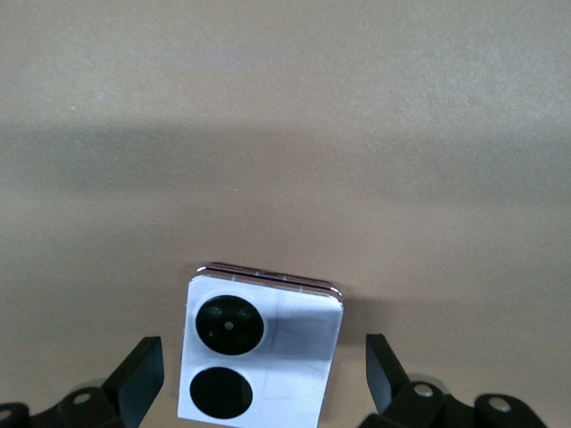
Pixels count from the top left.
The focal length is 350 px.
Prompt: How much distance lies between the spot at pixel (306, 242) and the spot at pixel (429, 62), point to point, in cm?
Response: 9.2

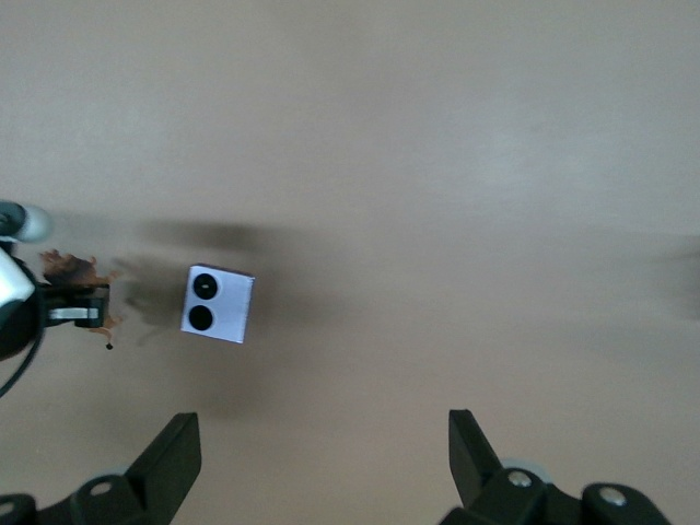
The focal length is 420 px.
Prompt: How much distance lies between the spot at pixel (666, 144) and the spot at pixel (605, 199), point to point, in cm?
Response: 8.7

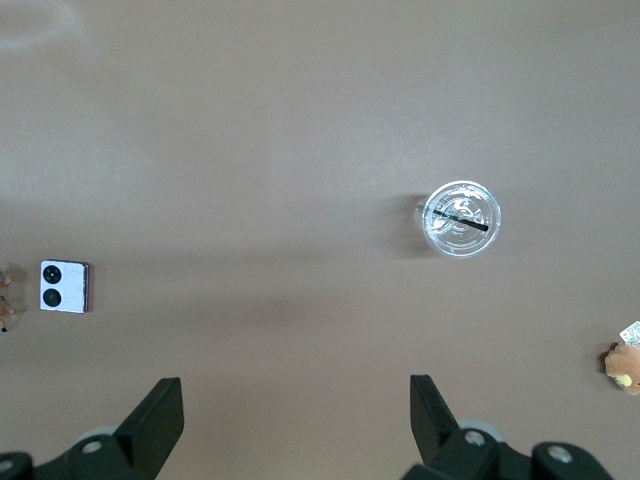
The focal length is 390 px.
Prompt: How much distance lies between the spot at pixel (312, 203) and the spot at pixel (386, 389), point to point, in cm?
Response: 33.7

